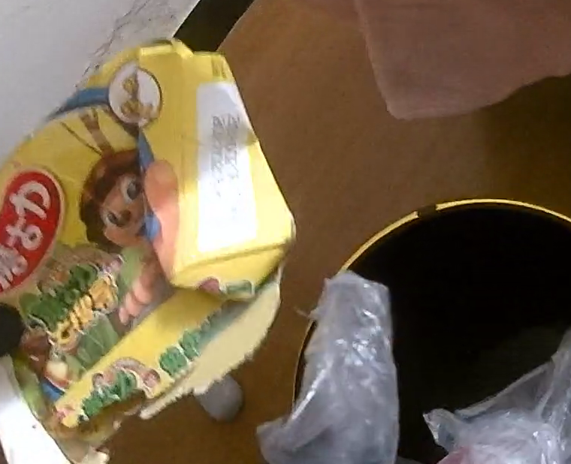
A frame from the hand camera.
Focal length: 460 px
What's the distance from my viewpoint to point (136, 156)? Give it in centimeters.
about 14.4 centimetres
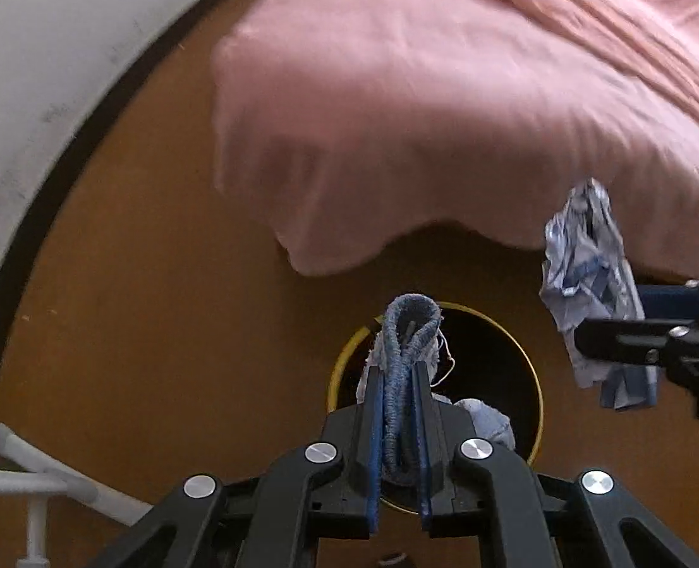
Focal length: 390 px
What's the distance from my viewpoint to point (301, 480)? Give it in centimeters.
about 6.9 centimetres
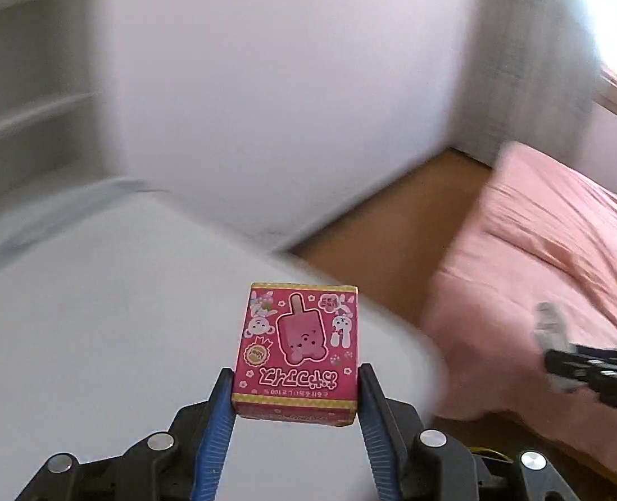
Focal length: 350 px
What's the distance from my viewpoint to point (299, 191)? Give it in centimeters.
about 117.8 centimetres
